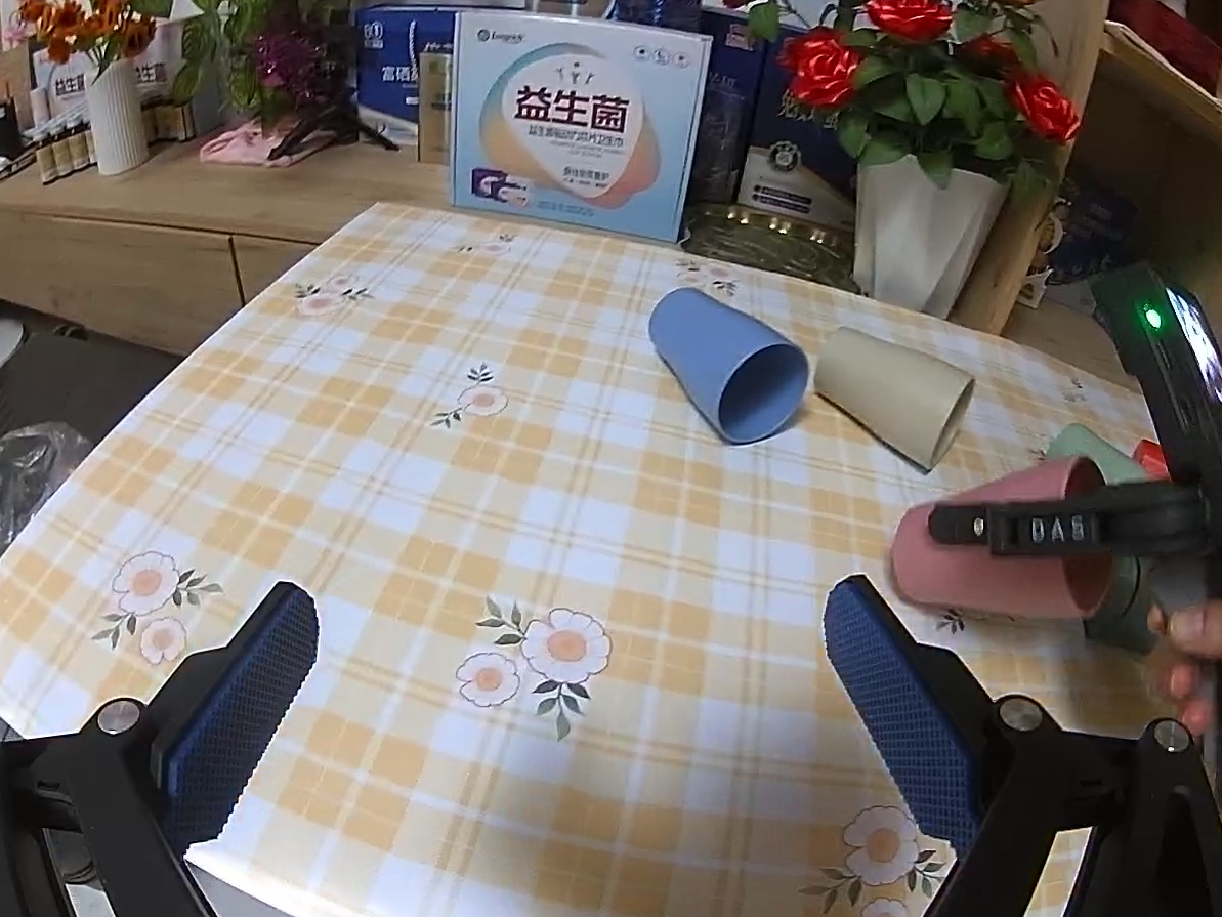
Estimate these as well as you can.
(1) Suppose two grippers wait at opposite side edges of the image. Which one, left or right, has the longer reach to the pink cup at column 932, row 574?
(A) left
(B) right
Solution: A
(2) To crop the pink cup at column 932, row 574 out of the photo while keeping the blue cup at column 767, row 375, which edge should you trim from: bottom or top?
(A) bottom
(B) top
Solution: A
